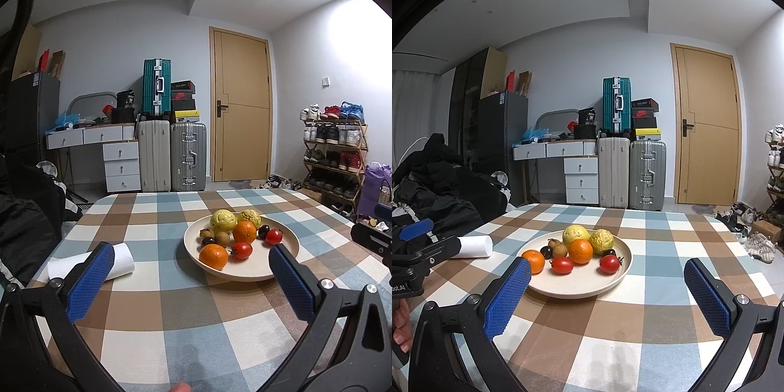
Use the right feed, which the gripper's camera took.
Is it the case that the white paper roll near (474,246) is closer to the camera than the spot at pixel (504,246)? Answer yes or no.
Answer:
yes
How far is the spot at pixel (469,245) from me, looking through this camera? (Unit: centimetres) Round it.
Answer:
The spot at pixel (469,245) sits about 34 centimetres away.
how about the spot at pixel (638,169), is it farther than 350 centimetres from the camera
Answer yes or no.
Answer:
no
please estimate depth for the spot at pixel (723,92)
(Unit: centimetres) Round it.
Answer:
About 221 centimetres.
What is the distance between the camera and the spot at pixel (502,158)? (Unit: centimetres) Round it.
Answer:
Somewhere near 225 centimetres.
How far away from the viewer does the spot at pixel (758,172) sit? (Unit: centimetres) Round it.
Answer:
187 centimetres, roughly.
